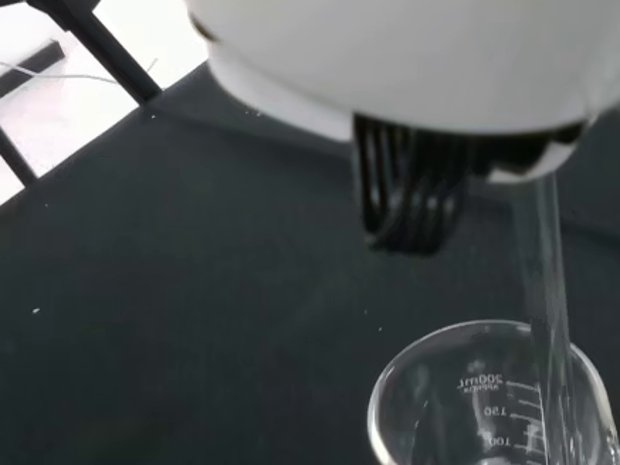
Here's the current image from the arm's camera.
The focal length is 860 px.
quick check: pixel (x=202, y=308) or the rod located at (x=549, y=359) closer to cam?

the rod located at (x=549, y=359)

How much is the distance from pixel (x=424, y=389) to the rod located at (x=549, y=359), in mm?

around 39 millimetres

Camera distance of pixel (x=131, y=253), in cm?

around 49.3 centimetres

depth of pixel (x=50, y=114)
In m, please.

around 2.156 metres

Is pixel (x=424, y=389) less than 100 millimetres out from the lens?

no

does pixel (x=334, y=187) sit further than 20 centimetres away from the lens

yes

